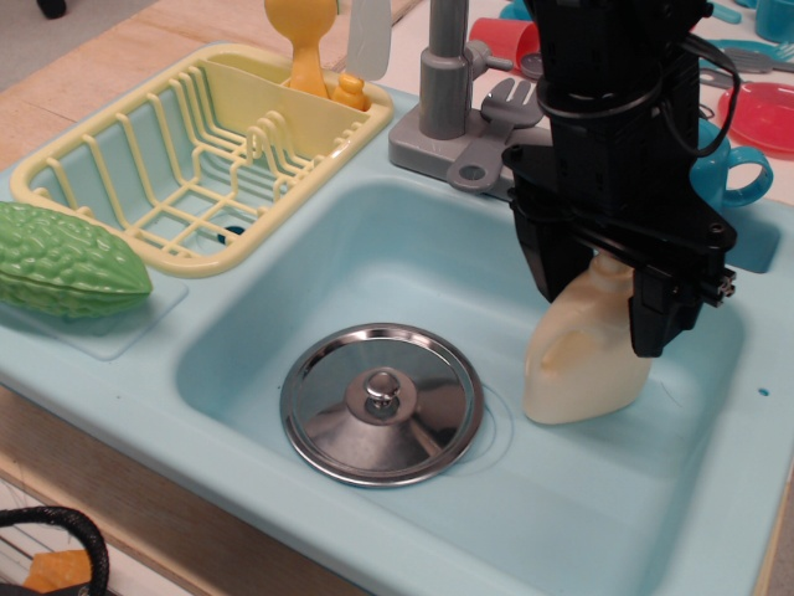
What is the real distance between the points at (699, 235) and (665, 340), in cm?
5.1
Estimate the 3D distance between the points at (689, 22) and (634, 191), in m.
0.057
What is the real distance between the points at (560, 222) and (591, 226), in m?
0.017
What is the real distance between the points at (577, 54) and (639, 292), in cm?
8.9
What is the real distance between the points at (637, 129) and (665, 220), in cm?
3.2
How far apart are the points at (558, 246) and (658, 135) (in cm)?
7.2
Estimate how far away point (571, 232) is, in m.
0.301
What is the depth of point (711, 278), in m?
0.255
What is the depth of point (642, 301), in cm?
27.3
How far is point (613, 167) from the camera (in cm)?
25.0
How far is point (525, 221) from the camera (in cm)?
30.5
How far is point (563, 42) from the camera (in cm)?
23.3
